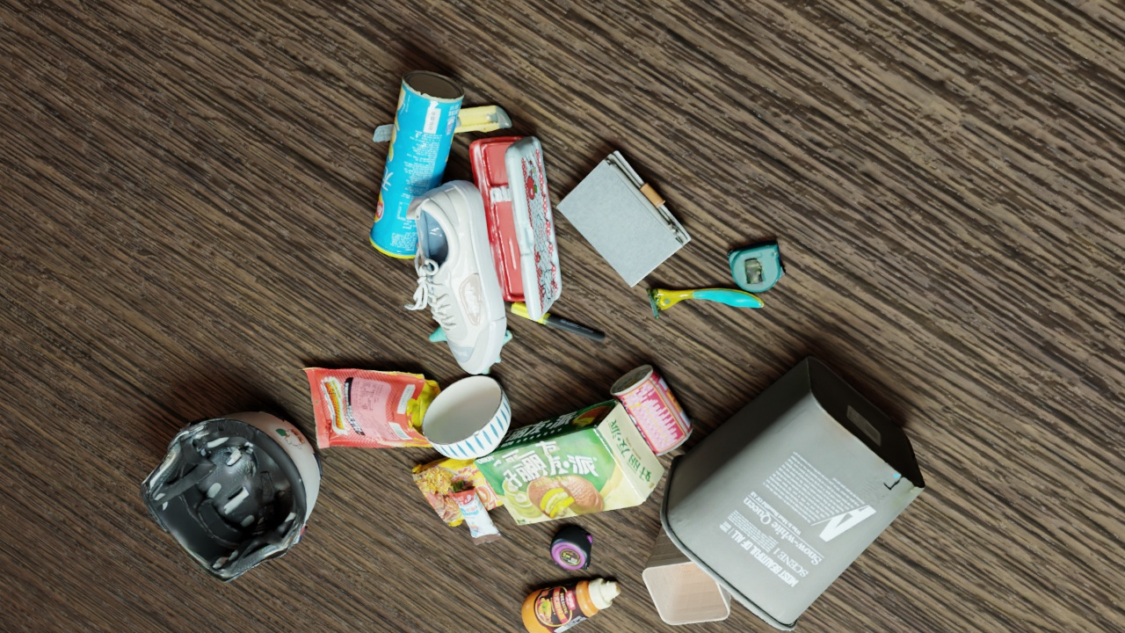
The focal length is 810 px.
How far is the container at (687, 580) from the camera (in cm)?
102.6
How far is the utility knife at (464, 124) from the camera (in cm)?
94.9
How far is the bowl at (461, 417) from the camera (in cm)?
105.0
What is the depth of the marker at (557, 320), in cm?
99.9
